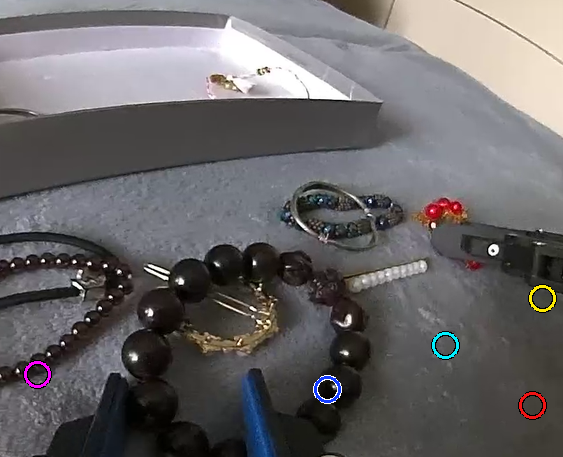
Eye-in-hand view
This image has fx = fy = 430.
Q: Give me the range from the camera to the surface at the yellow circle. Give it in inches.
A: About 9.1 inches.
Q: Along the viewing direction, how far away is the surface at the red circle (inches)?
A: About 6.2 inches.
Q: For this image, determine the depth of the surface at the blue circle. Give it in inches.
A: About 4.9 inches.
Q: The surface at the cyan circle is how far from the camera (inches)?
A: About 6.6 inches.
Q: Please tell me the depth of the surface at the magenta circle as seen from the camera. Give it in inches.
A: About 4.0 inches.
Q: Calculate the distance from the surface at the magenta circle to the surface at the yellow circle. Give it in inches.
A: About 10.5 inches.
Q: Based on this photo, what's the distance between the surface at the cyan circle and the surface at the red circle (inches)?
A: About 2.1 inches.
